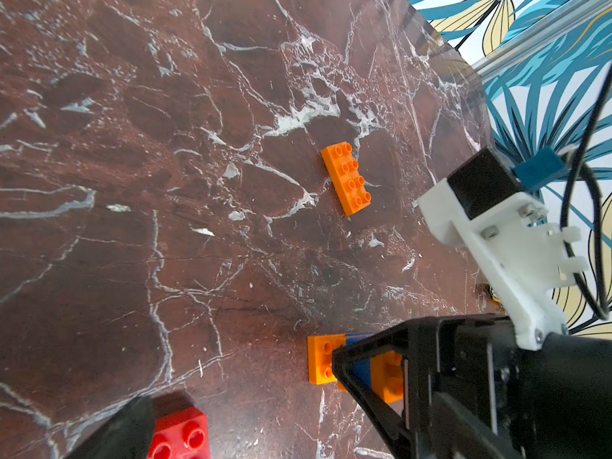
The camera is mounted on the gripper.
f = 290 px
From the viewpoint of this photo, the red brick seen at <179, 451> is 141 mm away.
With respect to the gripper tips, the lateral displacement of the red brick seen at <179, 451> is 54 mm left.
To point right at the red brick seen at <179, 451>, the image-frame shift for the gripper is down.
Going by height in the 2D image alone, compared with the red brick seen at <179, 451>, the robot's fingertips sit higher.
